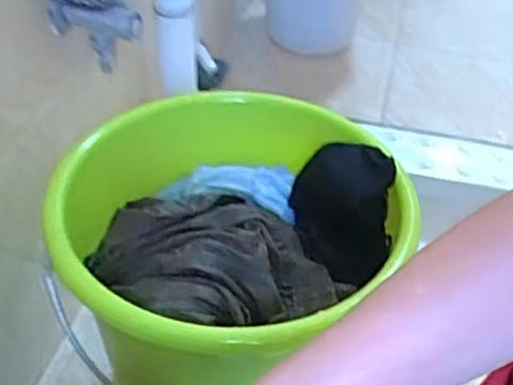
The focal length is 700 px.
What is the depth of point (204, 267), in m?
0.54
